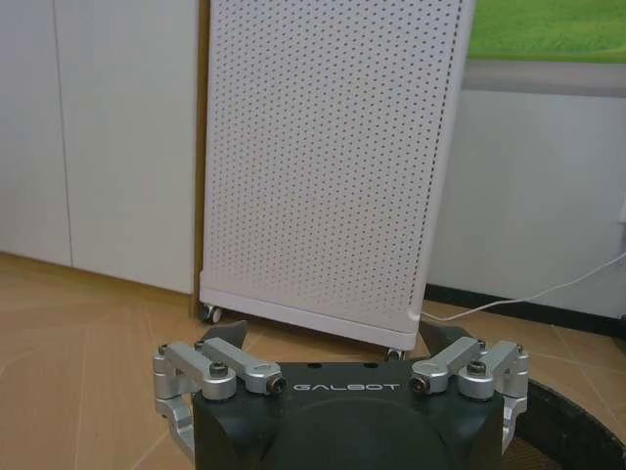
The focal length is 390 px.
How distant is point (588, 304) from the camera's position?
3.859ft

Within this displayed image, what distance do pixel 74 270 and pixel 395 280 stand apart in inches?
38.01

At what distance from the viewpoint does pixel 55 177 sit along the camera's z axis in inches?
40.98

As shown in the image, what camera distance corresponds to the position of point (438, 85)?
0.73 meters

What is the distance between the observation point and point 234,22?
32.30 inches

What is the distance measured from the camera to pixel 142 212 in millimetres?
986

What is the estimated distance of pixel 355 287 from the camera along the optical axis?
2.847 ft

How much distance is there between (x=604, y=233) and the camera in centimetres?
112.1

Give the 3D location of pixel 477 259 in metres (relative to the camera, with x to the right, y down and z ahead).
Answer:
(0.534, 0.065, 1.249)

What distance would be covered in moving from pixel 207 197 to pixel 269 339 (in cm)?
38.3

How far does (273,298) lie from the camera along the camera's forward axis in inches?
36.90

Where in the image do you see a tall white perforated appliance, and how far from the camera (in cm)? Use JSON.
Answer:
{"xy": [328, 166], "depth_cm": 82.7}

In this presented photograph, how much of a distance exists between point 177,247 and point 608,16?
1280mm

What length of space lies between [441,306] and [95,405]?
1.00m

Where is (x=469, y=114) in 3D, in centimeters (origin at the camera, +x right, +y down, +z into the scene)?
(47.1, -38.1, 116.1)

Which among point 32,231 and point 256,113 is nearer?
point 256,113

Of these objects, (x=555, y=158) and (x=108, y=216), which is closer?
(x=108, y=216)

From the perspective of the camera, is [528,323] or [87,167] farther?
[528,323]
